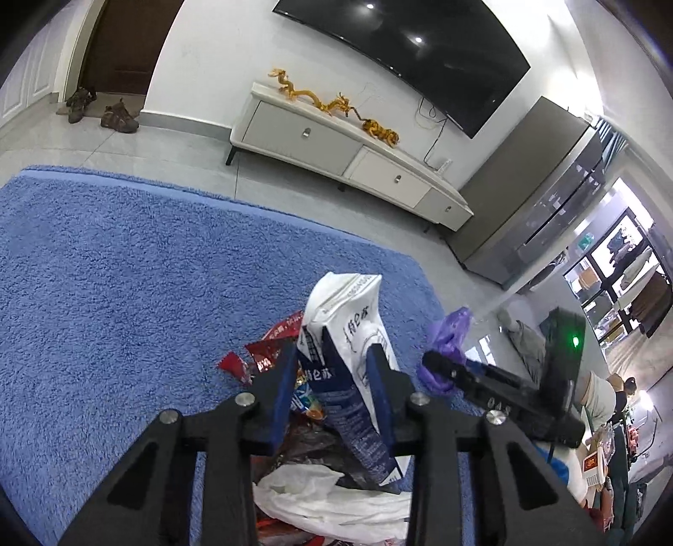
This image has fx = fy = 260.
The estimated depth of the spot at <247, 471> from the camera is 54 mm.
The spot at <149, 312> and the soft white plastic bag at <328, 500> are 162 mm apart.
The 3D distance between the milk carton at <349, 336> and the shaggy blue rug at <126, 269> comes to 170 mm.
